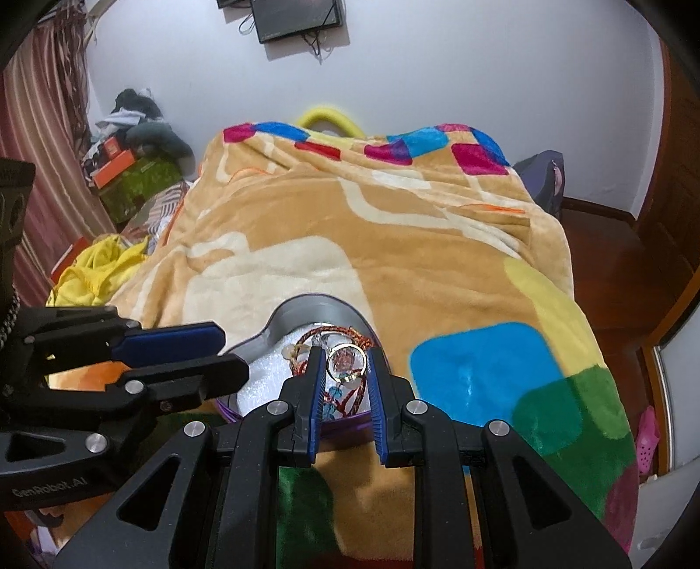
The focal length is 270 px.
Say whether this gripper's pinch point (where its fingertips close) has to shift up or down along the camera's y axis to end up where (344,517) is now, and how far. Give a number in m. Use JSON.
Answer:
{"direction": "down", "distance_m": 0.075}

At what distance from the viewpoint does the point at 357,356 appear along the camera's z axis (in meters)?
0.15

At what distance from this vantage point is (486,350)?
6.24 inches

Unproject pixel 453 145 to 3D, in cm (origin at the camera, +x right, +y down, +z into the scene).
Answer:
(24.8, -32.0, 50.3)

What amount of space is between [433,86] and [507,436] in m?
1.36

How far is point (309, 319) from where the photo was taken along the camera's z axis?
0.596 ft

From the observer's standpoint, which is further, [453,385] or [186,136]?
[186,136]

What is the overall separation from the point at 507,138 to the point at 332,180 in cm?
125.5

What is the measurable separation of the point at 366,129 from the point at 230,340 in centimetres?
130.0

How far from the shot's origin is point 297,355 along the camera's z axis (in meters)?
0.16

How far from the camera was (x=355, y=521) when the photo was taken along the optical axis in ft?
0.31

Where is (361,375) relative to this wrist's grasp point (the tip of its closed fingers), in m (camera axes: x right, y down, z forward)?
(0.010, 0.010, 0.012)

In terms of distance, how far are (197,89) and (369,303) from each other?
5.471ft

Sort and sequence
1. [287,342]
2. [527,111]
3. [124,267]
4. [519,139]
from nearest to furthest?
[287,342] < [124,267] < [527,111] < [519,139]

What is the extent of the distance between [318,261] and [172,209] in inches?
35.50

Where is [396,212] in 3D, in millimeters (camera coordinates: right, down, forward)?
(57, -80, 270)

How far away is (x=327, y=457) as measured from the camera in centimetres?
12.5

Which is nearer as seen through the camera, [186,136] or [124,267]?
[124,267]

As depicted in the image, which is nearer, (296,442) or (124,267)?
(296,442)

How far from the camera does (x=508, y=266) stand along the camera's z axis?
20.9cm

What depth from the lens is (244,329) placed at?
207mm

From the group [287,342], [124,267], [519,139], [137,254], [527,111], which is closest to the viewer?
[287,342]

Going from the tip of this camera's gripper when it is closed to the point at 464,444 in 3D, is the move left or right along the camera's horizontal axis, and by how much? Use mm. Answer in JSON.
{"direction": "right", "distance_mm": 35}

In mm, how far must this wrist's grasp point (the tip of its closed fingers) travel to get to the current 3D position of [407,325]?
73

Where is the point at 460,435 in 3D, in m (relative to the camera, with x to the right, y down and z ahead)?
(0.036, 0.044, 0.068)

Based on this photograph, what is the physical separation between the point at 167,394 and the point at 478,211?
39.2 centimetres

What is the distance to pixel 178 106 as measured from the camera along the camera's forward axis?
1.14m
